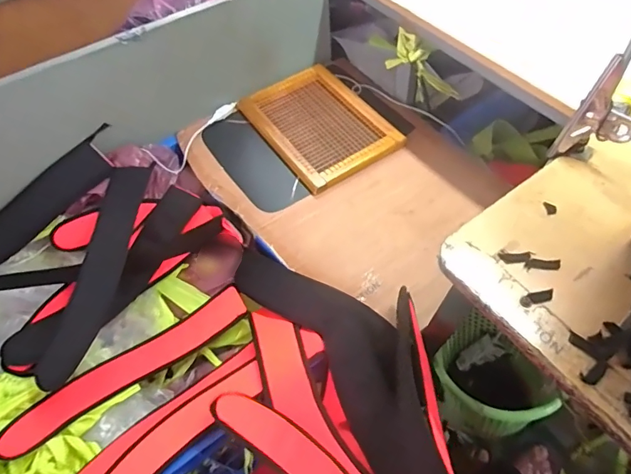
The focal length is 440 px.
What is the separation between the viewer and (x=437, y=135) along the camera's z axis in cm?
98.2

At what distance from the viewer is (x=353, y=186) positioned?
0.871 metres

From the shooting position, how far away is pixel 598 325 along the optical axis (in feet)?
1.483

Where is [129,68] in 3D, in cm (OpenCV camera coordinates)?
(-35.4, -32.3, 83.3)

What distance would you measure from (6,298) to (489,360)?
1.016 metres

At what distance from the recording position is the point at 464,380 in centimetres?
104.5

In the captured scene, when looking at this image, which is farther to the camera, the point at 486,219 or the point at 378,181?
the point at 378,181

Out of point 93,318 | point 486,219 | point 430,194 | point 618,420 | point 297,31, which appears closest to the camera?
point 618,420

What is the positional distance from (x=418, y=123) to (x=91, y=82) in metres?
0.672

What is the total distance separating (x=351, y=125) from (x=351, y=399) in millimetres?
562

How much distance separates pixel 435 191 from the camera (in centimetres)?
85.8

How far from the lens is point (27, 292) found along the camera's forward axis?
845mm

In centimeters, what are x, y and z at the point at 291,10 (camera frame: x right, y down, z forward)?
(-5.0, -49.0, 92.7)

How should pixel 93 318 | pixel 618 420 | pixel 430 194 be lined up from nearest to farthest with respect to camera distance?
pixel 618 420, pixel 93 318, pixel 430 194

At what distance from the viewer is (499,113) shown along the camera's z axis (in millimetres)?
975

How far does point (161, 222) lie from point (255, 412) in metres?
0.447

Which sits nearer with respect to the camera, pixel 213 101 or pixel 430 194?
pixel 430 194

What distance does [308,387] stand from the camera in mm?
667

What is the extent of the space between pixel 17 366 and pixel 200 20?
0.703 meters

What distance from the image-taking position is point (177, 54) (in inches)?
34.30

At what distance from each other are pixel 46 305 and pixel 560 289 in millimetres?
837

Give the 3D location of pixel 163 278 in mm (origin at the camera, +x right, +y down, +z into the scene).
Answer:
(-299, 79, 878)

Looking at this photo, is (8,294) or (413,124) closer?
(8,294)
